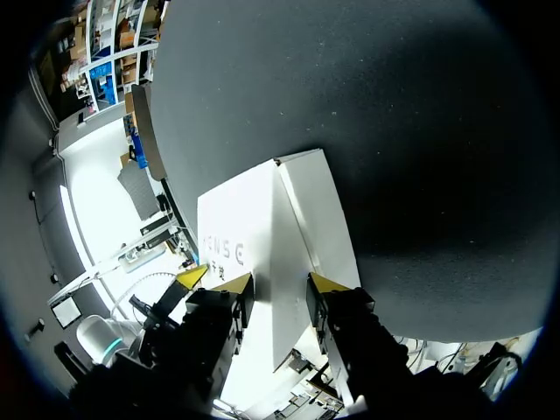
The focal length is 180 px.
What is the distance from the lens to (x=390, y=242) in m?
0.107

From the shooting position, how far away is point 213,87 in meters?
0.174

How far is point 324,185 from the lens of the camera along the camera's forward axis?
0.115 metres

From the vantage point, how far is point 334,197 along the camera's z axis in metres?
0.121

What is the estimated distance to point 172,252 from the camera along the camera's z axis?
2.046 meters

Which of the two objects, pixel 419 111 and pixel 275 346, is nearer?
pixel 419 111

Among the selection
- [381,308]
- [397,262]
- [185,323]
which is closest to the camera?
[185,323]

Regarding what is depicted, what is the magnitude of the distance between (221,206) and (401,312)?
183 millimetres

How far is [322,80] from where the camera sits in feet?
0.303

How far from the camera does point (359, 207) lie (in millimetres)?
116

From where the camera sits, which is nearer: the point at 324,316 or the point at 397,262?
the point at 324,316

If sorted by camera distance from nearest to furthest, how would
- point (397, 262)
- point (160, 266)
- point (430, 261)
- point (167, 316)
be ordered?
1. point (430, 261)
2. point (397, 262)
3. point (167, 316)
4. point (160, 266)

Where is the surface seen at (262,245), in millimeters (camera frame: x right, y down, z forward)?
(-11, 20, 102)

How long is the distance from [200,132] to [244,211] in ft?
0.664

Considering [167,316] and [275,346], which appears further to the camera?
[167,316]

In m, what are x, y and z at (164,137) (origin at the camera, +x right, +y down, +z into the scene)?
(-0.383, -0.236, 0.476)

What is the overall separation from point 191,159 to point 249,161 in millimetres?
214

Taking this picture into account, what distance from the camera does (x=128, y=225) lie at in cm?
229.0

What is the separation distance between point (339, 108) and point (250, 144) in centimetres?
10.1

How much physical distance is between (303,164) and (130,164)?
3.281 meters

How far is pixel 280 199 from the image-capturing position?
0.326ft

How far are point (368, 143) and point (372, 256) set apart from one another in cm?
8.1

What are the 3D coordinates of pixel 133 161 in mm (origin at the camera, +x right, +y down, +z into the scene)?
(-2384, -786, 2168)
